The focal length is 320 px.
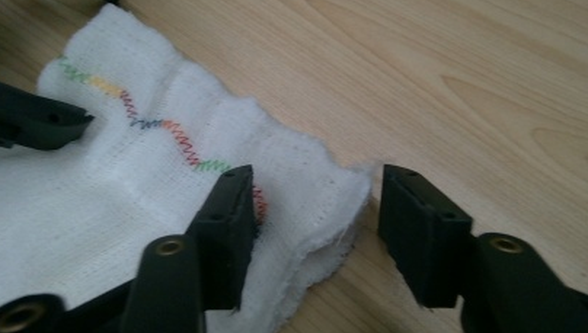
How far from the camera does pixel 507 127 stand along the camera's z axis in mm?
124

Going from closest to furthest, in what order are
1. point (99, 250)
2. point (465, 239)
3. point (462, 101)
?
point (465, 239)
point (99, 250)
point (462, 101)

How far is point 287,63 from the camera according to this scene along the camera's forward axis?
13.9cm

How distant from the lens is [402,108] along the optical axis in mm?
128

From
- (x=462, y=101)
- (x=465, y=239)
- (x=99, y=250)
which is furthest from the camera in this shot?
(x=462, y=101)

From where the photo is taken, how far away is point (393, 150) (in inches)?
4.78

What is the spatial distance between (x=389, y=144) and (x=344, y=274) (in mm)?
52

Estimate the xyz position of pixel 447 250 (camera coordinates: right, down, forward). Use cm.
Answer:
(3.2, 1.8, 6.6)

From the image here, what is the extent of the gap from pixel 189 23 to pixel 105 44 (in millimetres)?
44

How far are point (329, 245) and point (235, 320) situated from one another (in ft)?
0.103

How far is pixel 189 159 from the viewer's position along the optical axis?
0.096 metres

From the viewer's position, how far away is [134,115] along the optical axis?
0.117 meters

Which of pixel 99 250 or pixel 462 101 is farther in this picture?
pixel 462 101

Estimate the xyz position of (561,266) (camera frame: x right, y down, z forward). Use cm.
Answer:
(8.8, 3.3, 10.4)

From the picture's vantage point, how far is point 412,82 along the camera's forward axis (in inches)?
5.23

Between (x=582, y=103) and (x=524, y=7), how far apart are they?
0.174ft

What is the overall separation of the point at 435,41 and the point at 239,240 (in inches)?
4.96

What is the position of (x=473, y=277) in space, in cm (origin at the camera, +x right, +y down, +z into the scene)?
(3.6, 2.2, 6.3)

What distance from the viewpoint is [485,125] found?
12.4 centimetres

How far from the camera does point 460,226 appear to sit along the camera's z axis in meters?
0.064

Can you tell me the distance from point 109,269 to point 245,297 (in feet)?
0.127

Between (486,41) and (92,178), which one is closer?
(92,178)

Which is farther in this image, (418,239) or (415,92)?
(415,92)
